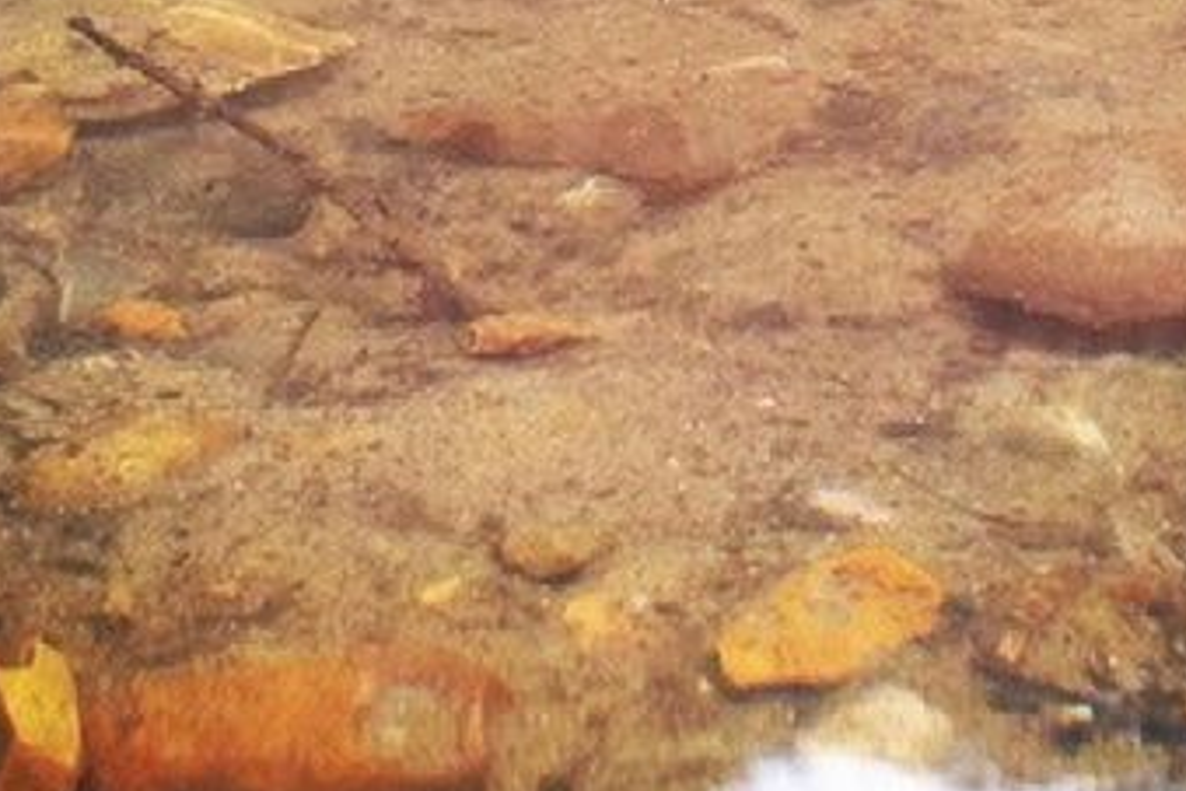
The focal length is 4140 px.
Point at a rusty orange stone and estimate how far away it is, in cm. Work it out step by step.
Location: (302, 729)
Edges: (89, 736), (491, 722)
Apparent size = √((491 − 89)² + (736 − 722)²) = 402 px
Real size ≈ 8.5 cm
Distance from the camera = focal length × real size ÷ apparent size = 4140 × 8.5 ÷ 402 = 87.5 cm
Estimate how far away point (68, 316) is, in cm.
104.5
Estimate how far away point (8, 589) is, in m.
0.925
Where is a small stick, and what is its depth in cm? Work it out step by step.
Location: (309, 173)
Edges: (75, 19), (484, 309)
Apparent size = √((484 − 75)² + (309 − 19)²) = 501 px
Real size ≈ 13.0 cm
Distance from the camera = focal length × real size ÷ apparent size = 4140 × 13.0 ÷ 501 = 107.4 cm
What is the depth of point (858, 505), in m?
0.949
